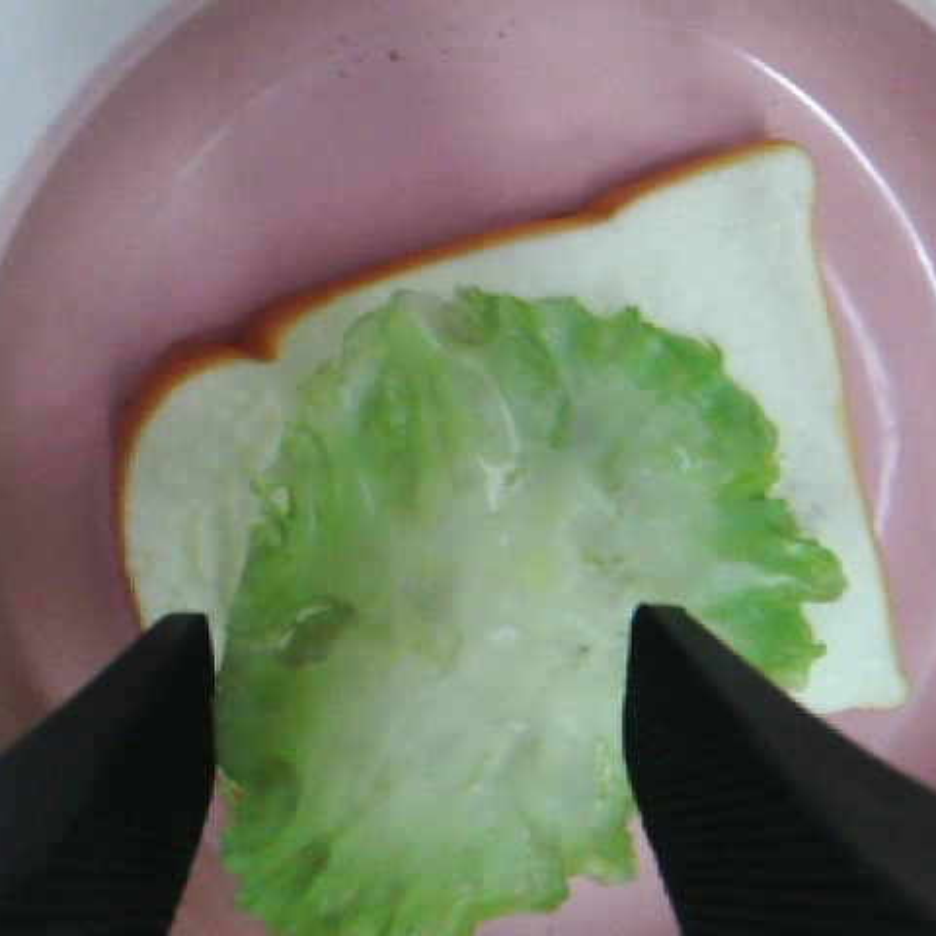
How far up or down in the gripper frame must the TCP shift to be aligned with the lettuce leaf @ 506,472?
1 centimeter up
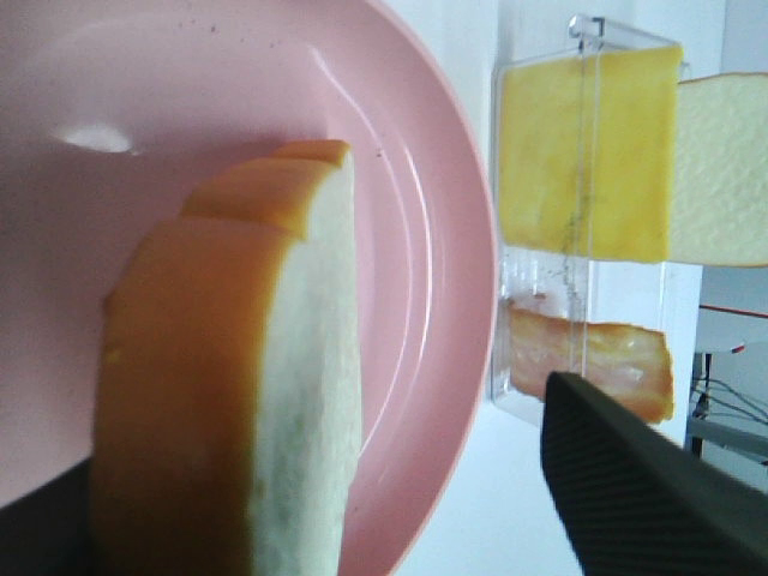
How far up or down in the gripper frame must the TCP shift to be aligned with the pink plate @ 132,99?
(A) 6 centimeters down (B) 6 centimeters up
B
